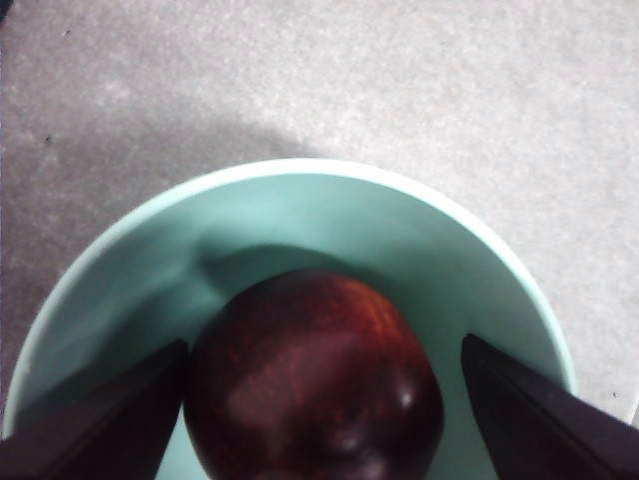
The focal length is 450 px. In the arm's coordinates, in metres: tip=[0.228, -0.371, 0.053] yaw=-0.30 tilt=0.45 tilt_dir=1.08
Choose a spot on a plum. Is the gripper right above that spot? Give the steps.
Plum: at (315, 374)
Where the gripper would land: (330, 349)
Gap right in the image ≈ -0.006 m
Gap up in the image ≈ -0.001 m
Image right, in the arm's axes = (cos(yaw), sin(yaw)) = (cos(-0.30), sin(-0.30)) = (0.955, -0.296)
Image up, in the arm's axes = (-sin(yaw), cos(yaw)) = (0.296, 0.955)
Move = gap right × image right + gap up × image up = -0.006 × (0.955, -0.296) + (-0.001) × (0.296, 0.955) = (-0.006, 0.001) m
Target = tip + move = (0.228, -0.371) + (-0.006, 0.001) = (0.222, -0.370) m
Length of the move = √((-0.006)² + 0.001²) = 0.006 m
Lined up (within 0.02 m)? 0.006 < 0.02, so yes
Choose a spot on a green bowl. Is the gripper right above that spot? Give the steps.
Green bowl: at (301, 215)
Where the gripper would land: (330, 349)
Gap right in the image ≈ -0.008 m
Gap up in the image ≈ 0.036 m
Image right, in the arm's axes = (cos(yaw), sin(yaw)) = (cos(-0.30), sin(-0.30)) = (0.955, -0.296)
Image up, in the arm's axes = (-sin(yaw), cos(yaw)) = (0.296, 0.955)
Move = gap right × image right + gap up × image up = -0.008 × (0.955, -0.296) + 0.036 × (0.296, 0.955) = (0.003, 0.037) m
Target = tip + move = (0.228, -0.371) + (0.003, 0.037) = (0.231, -0.334) m
Length of the move = √(0.003² + 0.037²) = 0.037 m
Lined up (within 0.02 m)? 0.037 ≥ 0.02, so no
